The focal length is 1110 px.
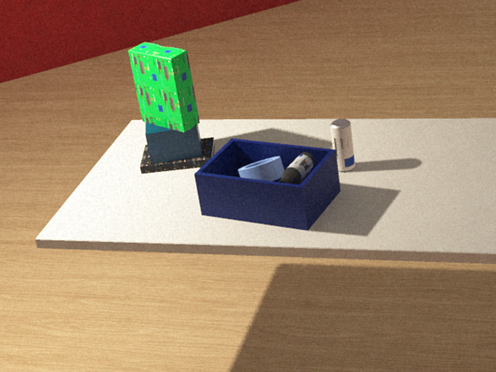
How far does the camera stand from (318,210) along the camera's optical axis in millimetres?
2717

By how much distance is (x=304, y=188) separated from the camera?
263.6cm

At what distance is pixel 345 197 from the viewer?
2.796 metres

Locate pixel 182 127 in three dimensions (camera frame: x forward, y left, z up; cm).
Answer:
(298.6, 17.7, 15.8)

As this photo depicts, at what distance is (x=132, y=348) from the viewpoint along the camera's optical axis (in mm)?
3630

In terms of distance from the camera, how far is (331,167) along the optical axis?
275.8cm

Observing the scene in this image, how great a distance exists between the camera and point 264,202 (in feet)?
8.852

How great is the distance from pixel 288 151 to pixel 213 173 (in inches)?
7.88

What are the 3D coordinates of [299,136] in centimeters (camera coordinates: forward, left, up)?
(314.1, -14.6, 14.2)

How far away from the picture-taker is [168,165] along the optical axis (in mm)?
3053

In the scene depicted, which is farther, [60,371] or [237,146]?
[60,371]

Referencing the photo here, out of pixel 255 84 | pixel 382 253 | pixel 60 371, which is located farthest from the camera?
pixel 255 84

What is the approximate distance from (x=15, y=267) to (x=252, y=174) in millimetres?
1718

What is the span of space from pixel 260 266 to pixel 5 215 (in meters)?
1.219

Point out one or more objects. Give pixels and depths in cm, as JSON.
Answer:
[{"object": "can", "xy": [342, 144], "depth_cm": 287.1}]

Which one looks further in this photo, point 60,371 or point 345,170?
point 60,371

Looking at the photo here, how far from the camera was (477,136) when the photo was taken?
117.70 inches

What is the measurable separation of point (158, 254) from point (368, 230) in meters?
1.620
